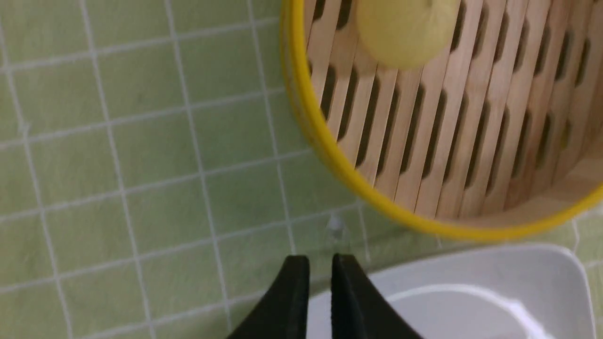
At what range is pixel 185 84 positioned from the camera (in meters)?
0.270

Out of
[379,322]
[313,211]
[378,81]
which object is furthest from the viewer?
[313,211]

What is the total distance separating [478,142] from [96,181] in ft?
0.799

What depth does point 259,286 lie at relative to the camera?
0.286m

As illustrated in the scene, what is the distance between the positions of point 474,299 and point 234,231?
17.4cm

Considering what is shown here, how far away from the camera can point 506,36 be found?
0.265 meters

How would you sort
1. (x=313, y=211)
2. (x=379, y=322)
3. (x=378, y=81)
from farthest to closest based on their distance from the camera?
(x=313, y=211)
(x=378, y=81)
(x=379, y=322)

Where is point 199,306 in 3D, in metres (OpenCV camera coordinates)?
(-0.069, 0.087, 0.282)

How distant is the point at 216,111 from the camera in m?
0.273

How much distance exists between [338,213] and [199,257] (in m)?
0.097

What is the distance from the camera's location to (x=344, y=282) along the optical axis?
0.098 metres

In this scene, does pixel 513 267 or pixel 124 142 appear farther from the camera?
pixel 513 267

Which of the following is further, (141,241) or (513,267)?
(513,267)

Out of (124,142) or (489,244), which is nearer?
(124,142)

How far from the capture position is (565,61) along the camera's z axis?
0.897ft

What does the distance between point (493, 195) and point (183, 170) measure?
0.655 ft

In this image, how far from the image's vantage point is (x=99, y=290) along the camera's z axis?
10.75 inches

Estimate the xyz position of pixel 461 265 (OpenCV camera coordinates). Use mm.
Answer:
(109, 63, 297)

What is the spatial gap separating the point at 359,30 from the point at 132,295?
8.61 inches

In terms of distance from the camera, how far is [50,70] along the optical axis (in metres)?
0.259

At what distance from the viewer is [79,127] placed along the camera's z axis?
0.865 ft

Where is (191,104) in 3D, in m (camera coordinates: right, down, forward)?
(-0.072, -0.045, 0.271)

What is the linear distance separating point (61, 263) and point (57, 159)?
66 millimetres
